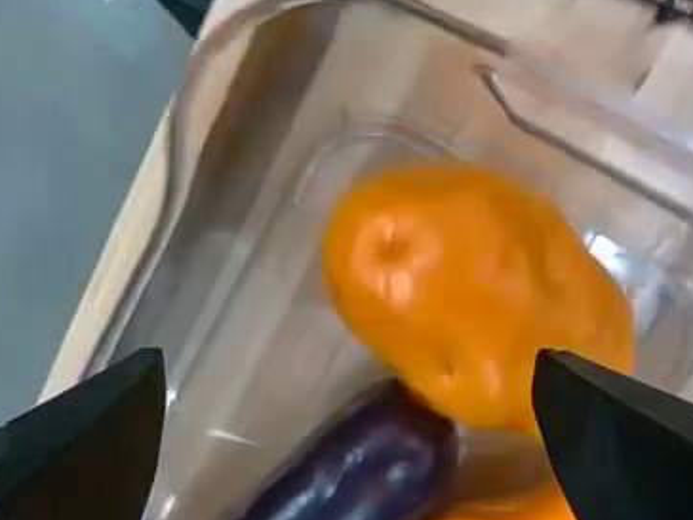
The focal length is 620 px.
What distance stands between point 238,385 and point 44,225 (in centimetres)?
96.4

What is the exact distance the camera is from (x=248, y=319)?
224 mm

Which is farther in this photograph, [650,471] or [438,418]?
[438,418]

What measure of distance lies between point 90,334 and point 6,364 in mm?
1036

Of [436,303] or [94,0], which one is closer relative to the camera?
[436,303]

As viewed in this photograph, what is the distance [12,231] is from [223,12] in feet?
3.361

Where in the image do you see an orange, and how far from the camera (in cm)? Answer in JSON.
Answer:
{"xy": [473, 290], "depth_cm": 16.0}

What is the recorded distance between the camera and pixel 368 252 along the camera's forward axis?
167 millimetres

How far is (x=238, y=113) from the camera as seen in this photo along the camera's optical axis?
211mm

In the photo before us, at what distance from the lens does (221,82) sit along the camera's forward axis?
202 millimetres

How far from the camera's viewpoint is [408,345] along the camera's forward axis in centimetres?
16.8

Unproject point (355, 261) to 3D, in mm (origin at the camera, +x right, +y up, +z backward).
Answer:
(2, -1, -168)

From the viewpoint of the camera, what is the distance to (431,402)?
0.177 m

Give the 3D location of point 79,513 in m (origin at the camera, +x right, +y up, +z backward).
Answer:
(-0.032, -0.030, -0.071)

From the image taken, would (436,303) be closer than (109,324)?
Yes

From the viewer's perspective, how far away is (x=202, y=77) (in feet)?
0.664

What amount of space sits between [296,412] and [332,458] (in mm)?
44

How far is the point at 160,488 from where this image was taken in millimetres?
237
